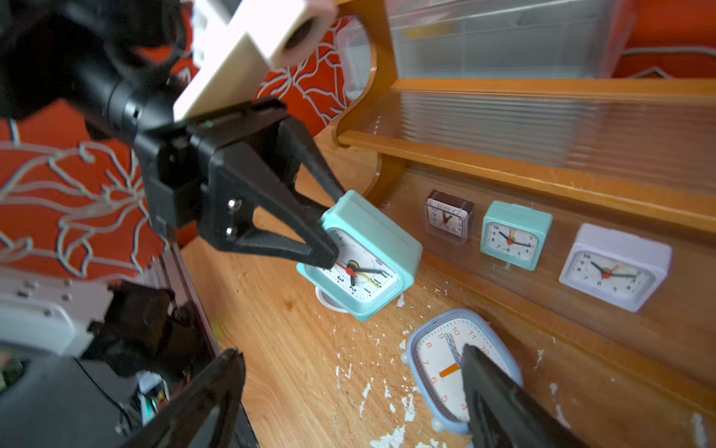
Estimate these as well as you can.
- How far must the end effector move forward until its tips are level with the small teal alarm clock located at (x=374, y=271)?
- I'd say 0.053 metres.
- How far must the end effector move forward until its tips are level with the tiny teal square clock located at (x=515, y=226)?
- I'd say 0.177 metres.
- Relative to my fingertips, how far to the side is the tiny teal square clock located at (x=515, y=226)?
- Probably 0.176 metres right.
- How far do I need to slide sideways to line up with the small teal alarm clock located at (x=374, y=271)?
- Approximately 0.012 metres right.
